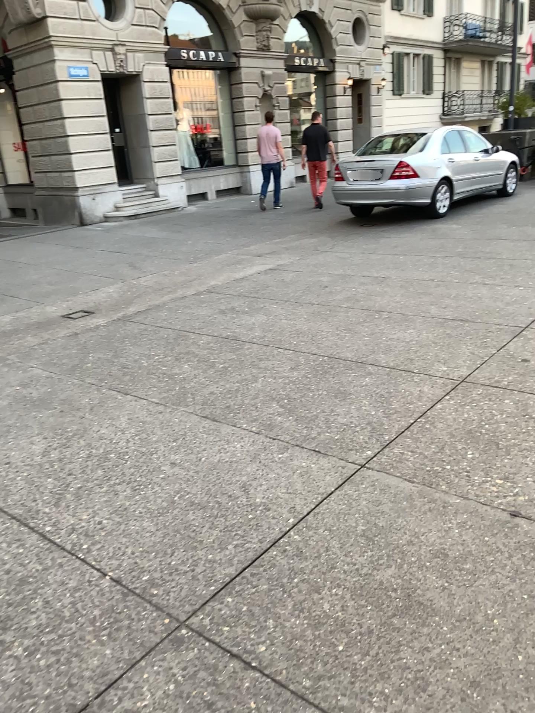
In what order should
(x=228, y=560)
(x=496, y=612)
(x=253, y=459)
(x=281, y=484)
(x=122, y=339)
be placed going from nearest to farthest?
1. (x=496, y=612)
2. (x=228, y=560)
3. (x=281, y=484)
4. (x=253, y=459)
5. (x=122, y=339)

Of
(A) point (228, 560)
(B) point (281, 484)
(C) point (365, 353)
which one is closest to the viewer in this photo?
(A) point (228, 560)

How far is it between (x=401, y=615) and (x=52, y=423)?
2.34 m

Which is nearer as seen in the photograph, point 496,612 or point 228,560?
point 496,612

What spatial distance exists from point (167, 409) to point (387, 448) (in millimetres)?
1342

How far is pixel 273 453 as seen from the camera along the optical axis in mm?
2891

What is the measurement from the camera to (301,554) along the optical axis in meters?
2.18

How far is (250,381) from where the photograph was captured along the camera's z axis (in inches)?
149

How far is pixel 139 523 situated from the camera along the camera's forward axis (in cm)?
245

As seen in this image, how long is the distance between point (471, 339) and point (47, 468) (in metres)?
2.83

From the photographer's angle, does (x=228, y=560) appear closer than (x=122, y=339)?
Yes

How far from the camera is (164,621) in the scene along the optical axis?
194cm

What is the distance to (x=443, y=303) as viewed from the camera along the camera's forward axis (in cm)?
495

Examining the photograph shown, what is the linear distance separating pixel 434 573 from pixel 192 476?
3.92 ft

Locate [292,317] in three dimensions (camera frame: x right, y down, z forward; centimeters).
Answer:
(20, -31, 500)

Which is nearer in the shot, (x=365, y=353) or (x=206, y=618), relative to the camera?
(x=206, y=618)

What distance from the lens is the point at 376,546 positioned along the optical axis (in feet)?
7.18

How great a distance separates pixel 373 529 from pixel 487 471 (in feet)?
2.12

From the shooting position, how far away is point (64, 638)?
1.91 m

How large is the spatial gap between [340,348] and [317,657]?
8.70ft

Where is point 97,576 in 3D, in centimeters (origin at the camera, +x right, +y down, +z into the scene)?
(-62, 81, 216)

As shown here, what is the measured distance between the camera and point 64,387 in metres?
3.96

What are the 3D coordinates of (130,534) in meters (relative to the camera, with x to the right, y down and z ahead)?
(-0.55, 0.72, 2.38)
